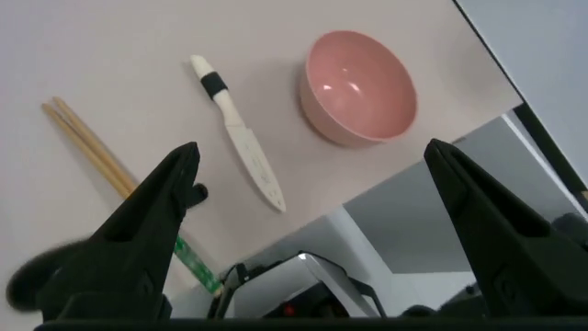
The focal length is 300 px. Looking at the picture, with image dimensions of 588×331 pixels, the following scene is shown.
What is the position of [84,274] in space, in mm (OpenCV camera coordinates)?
(-49, 24, 69)

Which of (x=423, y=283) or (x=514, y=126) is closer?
(x=514, y=126)

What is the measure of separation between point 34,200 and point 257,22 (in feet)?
1.09

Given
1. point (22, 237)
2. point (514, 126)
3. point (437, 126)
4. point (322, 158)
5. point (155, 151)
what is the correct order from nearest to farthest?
1. point (22, 237)
2. point (155, 151)
3. point (322, 158)
4. point (437, 126)
5. point (514, 126)

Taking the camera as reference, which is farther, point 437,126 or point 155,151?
point 437,126

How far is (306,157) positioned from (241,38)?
0.18 metres

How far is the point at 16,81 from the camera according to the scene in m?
0.28

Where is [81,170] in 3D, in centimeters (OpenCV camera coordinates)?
(-19.8, 0.0, 27.5)

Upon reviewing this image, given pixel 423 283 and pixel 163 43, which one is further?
pixel 423 283

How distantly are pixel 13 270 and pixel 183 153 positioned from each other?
23.0cm

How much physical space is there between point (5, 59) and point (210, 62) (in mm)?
194

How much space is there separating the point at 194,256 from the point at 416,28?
1.808ft

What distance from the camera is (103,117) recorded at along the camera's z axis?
11.76 inches

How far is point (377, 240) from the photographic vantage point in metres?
1.13

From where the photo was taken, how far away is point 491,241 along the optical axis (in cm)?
8.9

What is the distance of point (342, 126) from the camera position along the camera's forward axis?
311 mm

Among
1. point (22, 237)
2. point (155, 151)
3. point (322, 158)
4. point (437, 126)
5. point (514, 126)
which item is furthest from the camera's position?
point (514, 126)

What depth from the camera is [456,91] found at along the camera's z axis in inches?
20.99

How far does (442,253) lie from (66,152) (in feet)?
3.14

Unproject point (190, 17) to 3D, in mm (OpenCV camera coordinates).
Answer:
(-133, -194, 378)

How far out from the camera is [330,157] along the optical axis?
38.2cm

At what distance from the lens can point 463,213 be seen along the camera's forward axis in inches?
4.15

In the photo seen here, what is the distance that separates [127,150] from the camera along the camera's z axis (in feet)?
0.97
